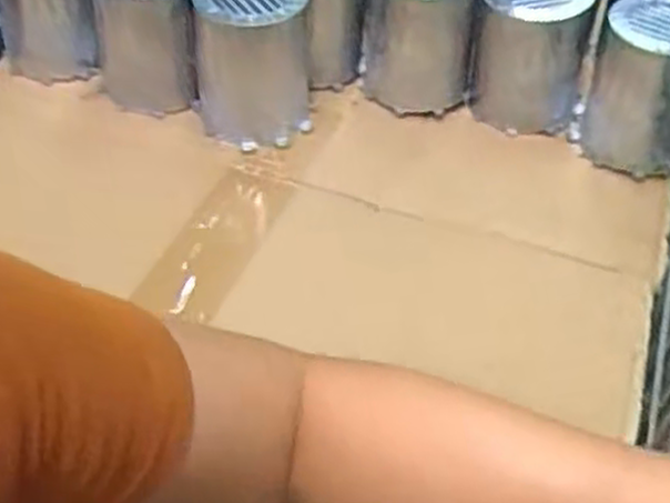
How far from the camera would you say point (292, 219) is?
0.698 m

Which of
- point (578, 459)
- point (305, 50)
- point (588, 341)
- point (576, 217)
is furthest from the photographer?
point (305, 50)

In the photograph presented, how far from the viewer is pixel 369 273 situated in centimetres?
67.1

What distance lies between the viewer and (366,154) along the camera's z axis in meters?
0.728

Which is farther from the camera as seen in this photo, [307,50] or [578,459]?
[307,50]

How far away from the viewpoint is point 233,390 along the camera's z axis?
14.78 inches

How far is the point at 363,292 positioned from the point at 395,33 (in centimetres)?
22.7

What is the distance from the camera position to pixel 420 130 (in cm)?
76.2

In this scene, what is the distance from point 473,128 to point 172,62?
26.0cm

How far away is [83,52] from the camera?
764 mm

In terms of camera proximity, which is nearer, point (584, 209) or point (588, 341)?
point (588, 341)

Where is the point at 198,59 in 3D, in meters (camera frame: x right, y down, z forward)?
(-0.110, -0.153, 0.706)

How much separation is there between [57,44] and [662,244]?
520 millimetres

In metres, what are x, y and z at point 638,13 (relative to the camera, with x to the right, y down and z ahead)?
(0.231, -0.181, 0.687)

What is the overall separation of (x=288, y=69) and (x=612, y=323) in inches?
12.21

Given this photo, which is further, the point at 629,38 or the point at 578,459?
the point at 629,38

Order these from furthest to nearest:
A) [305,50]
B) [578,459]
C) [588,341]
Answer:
[305,50]
[588,341]
[578,459]

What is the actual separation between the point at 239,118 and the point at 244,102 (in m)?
0.018

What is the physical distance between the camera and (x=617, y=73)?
69.5 cm

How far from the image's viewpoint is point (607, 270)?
0.661 metres

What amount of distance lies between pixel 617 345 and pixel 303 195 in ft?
0.854

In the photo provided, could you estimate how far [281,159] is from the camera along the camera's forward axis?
2.354ft

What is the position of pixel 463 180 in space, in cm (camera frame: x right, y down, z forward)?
(10.3, -5.7, 71.9)
